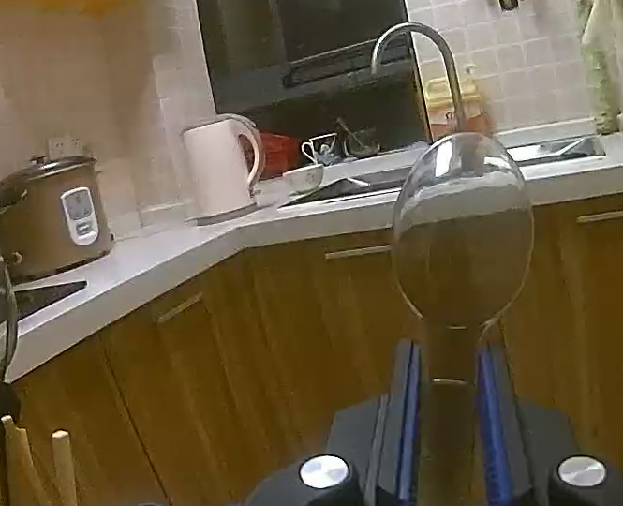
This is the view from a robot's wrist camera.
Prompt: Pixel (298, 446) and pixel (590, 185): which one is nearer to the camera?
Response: Going with pixel (590, 185).

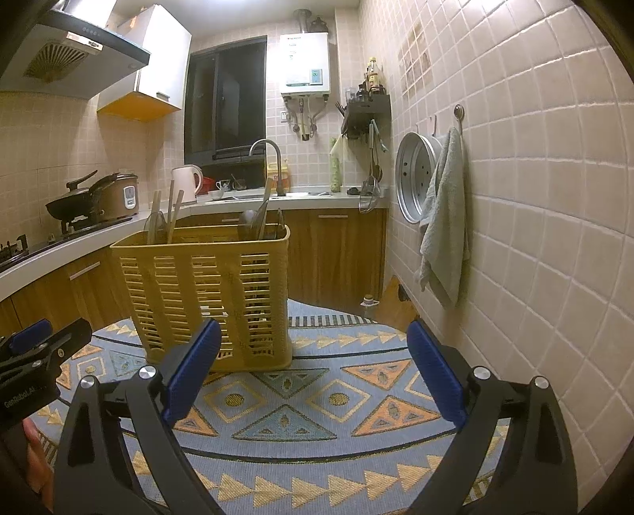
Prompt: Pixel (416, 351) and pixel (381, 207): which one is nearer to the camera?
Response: Going with pixel (416, 351).

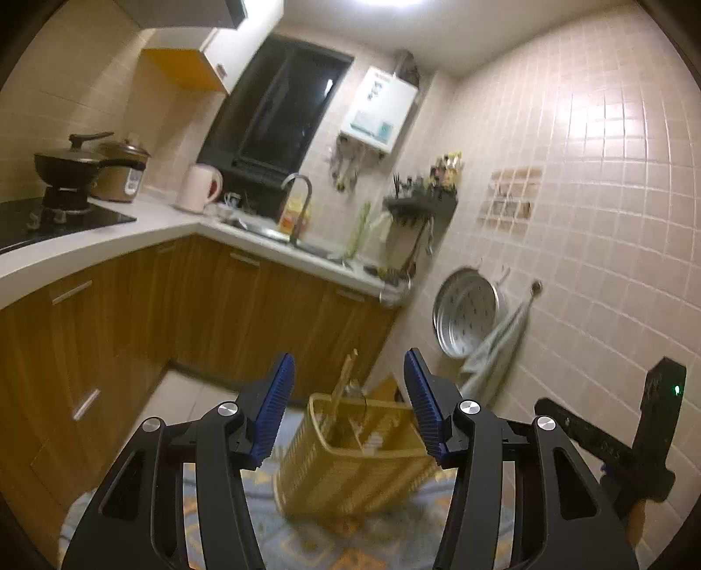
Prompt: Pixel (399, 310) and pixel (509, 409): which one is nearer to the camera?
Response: Going with pixel (509, 409).

